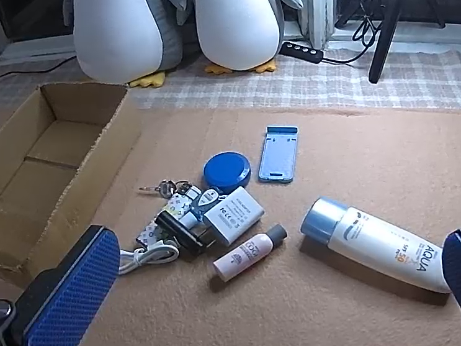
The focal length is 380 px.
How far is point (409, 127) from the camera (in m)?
0.45
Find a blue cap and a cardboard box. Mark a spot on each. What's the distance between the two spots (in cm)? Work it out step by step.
Blue cap: pixel (327, 212), depth ~ 32.8 cm
Cardboard box: pixel (30, 192), depth ~ 38.5 cm
Difference in the image plane ~ 34.3 cm
Depth difference = 38.5 - 32.8 = 5.7 cm
Total distance = sqrt(difference in the image plane**2 + depth difference**2) = sqrt(34.3**2 + 5.7**2) = 34.8 cm
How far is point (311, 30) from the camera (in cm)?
58.9
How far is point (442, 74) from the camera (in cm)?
52.9
